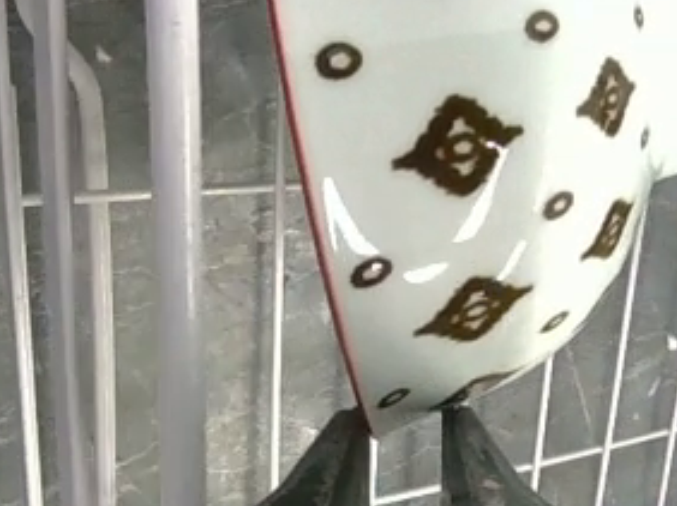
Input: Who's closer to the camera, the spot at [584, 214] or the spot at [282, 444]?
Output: The spot at [584, 214].
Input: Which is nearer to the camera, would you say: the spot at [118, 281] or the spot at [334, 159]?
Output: The spot at [334, 159].
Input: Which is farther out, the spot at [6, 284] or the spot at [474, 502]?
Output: The spot at [6, 284].
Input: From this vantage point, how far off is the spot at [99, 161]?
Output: ~230 millimeters.
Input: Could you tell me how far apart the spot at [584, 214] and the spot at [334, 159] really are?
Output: ~36 millimeters.
